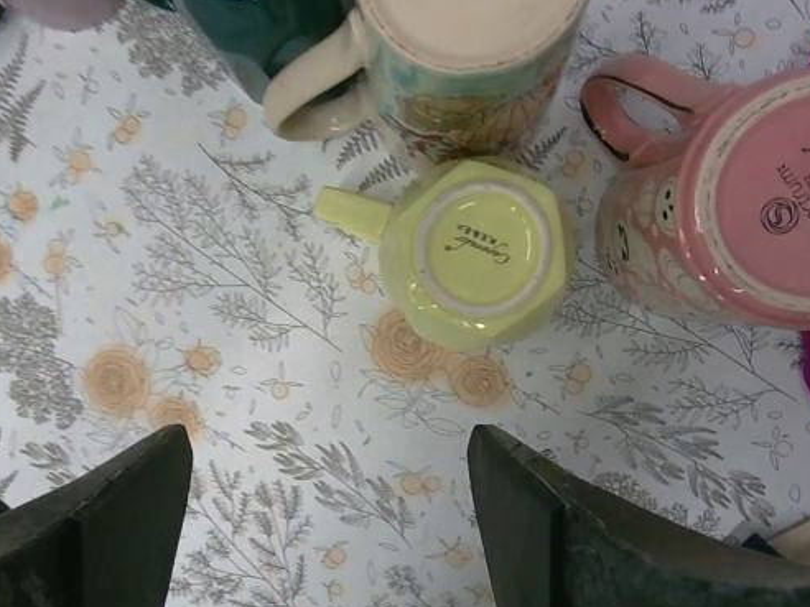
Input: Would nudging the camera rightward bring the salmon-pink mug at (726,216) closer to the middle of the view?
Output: yes
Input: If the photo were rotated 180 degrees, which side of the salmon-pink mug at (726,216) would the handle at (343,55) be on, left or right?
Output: right
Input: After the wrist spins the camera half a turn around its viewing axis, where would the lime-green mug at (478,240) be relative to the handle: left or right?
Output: left
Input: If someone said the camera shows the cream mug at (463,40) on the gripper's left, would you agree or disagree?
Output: disagree
